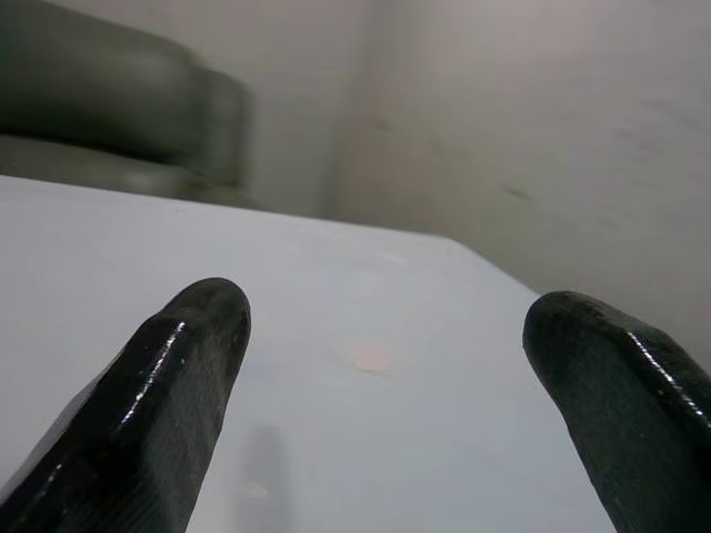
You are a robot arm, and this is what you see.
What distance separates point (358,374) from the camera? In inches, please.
Roughly 12.9 in.
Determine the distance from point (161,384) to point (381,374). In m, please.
Roughly 0.286 m.
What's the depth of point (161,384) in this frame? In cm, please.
Roughly 6.2 cm.
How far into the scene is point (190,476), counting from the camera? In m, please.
Roughly 0.071 m.
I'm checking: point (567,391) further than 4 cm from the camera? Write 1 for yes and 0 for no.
1
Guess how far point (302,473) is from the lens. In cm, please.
Roughly 22.6 cm.
